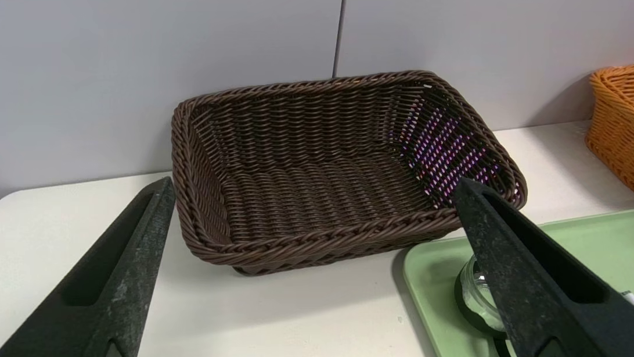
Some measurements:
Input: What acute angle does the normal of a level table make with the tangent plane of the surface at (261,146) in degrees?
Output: 9°.
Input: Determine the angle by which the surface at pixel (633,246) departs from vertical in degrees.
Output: 89°.
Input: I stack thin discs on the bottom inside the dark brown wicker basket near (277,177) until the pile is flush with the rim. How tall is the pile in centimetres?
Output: 9 centimeters.
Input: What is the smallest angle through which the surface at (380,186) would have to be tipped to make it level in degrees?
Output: 0°.
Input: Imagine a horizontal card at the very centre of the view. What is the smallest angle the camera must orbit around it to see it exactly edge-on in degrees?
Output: 47°.
